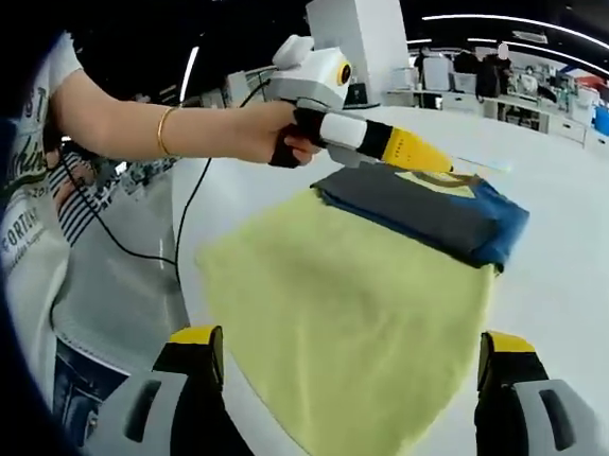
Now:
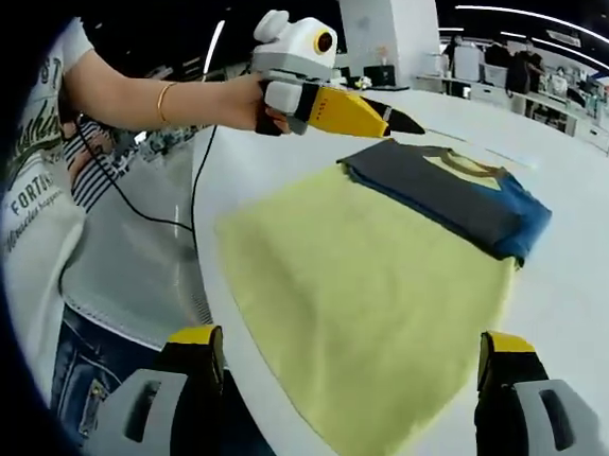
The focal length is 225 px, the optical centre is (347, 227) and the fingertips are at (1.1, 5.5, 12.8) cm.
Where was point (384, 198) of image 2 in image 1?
[357, 219]
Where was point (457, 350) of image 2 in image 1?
[443, 359]
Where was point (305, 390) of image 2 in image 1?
[294, 414]
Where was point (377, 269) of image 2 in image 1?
[354, 289]
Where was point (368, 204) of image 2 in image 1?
[342, 225]
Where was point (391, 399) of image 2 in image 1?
[381, 413]
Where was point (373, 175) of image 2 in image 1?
[347, 197]
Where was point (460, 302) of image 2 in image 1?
[440, 314]
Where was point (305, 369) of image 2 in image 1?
[291, 392]
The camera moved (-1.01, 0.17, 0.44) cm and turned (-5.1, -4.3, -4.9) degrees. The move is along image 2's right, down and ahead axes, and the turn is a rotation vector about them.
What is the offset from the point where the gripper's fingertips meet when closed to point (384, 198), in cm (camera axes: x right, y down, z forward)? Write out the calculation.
In image 1: (357, 219)
Lens distortion: small
Without the rotation = (357, 219) rotated by (5.1, 4.3, 4.9) degrees = (376, 200)
Disparity in x = 376 - 384 = -8 px, too small to triangulate
Depth by eye ≈ 30.8 cm
Right of the camera = (x - centre x) × depth / focal length = (384 - 347) × 30.8 / 225 = 5.1 cm
Down from the camera = (y - centre y) × depth / focal length = (198 - 227) × 30.8 / 225 = -4.0 cm
Offset = (right, down, depth) - fingertips = (5.1, -4.0, 30.8) - (1.1, 5.5, 12.8) = (4.0, -9.5, 18.0) cm
If I closed now, would that point be between the fingertips? no
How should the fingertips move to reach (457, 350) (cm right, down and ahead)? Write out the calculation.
In image 1: (443, 359)
Lens distortion: too large to triangulate
Depth by eye ≈ 14.6 cm
Right of the camera ≈ 8.9 cm
Down from the camera ≈ 9.9 cm
Offset = (right, down, depth) - fingertips = (8.9, 9.9, 14.6) - (1.1, 5.5, 12.8) = (7.8, 4.4, 1.8) cm
If I closed now, would that point be between the fingertips? no
